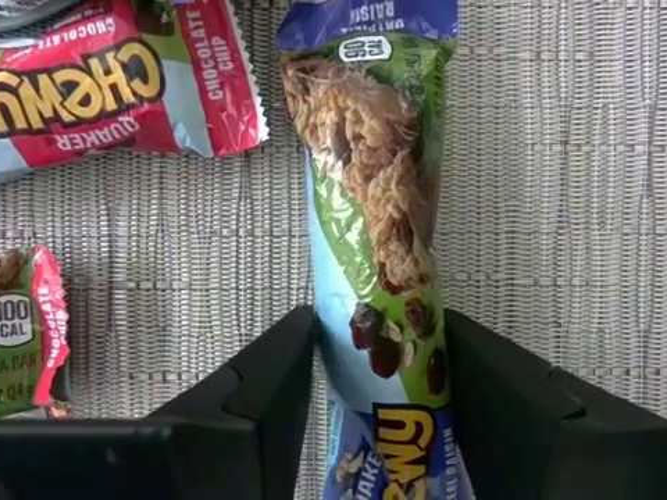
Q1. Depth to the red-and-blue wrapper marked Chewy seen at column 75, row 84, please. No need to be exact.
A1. Somewhere near 9 centimetres.

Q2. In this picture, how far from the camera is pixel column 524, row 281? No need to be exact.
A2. About 11 centimetres from the camera.

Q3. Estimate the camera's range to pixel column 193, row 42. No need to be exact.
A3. That's 10 centimetres.

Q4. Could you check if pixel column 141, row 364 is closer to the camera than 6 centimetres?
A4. nope

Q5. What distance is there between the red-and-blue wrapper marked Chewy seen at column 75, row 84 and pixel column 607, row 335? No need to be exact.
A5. Roughly 14 centimetres.

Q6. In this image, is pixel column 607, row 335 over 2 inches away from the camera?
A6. yep

